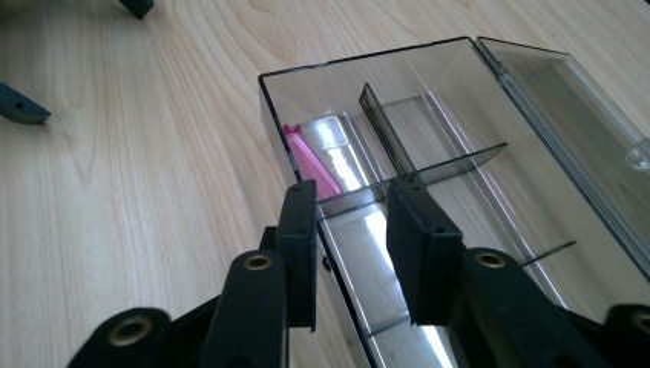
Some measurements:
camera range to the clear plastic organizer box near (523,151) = 19 centimetres
